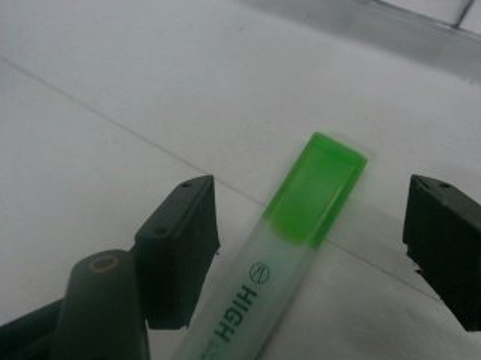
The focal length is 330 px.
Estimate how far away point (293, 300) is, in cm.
12.2
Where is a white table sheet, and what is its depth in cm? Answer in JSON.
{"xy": [77, 113], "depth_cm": 15.3}
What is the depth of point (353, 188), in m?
0.130
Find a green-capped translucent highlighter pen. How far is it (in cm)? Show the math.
Location: (295, 231)
Endpoints: (245, 243), (301, 278)
Size in the image = √((301 − 245)² + (278 − 243)²) = 66 px
Physical size ≈ 2.3 cm
Depth = focal length × physical size ÷ size in the image = 330 × 2.3 ÷ 66 = 11.5 cm
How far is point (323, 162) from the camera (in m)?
0.119
